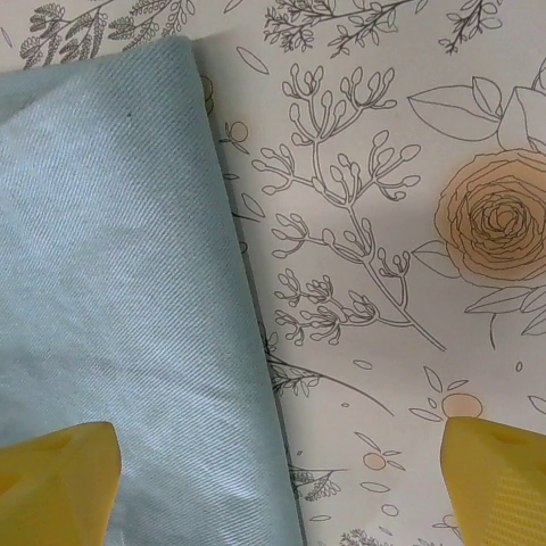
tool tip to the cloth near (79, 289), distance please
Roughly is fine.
12 centimeters from the fingertips.
